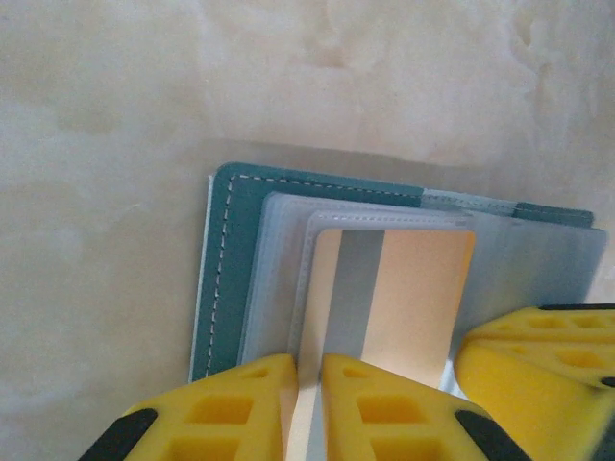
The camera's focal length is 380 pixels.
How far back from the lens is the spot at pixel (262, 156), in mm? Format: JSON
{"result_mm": 88}
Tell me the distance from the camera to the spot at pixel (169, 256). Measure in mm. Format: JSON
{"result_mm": 81}
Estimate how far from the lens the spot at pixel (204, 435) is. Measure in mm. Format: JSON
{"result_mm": 58}
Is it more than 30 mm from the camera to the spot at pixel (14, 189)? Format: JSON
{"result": true}
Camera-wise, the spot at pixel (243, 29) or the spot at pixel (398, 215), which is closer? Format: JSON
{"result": "spot at pixel (243, 29)"}
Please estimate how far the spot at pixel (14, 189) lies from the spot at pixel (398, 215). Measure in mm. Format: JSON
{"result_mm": 88}
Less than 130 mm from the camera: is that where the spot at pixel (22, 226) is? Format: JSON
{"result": true}
